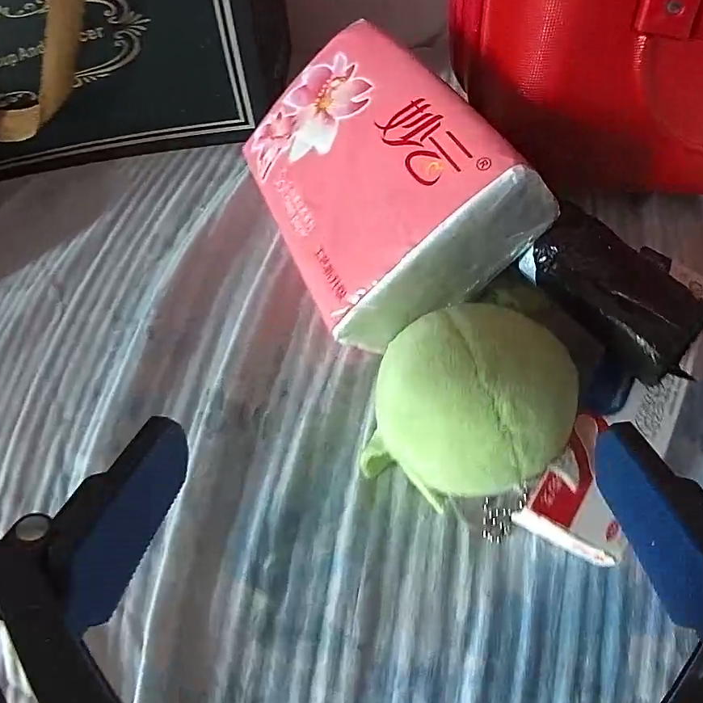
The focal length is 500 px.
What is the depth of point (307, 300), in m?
0.206
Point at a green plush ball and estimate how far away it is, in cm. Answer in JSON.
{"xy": [475, 392], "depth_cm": 13.9}
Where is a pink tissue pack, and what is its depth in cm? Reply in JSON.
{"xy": [398, 199], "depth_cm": 15.4}
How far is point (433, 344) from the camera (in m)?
0.146
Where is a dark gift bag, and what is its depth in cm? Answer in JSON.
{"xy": [107, 13], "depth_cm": 18.1}
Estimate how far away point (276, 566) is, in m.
0.144
